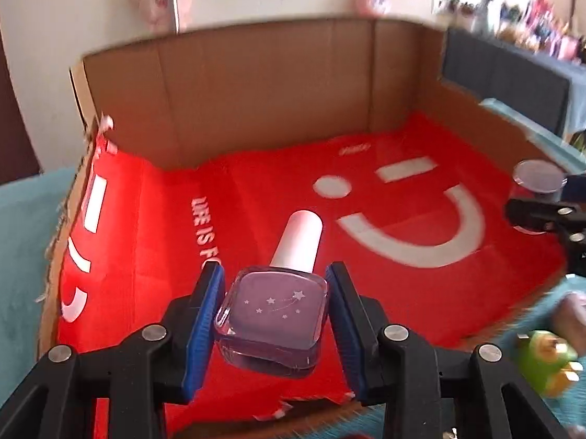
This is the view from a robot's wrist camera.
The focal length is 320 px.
[request] To group a napkin with the cardboard box at (195,96), which side of the photo, right or left, should it be placed on?
[reply] left
[request] A hand reaching in from which edge of the photo is more likely to knock the cardboard box at (195,96), right or left?
[reply] left
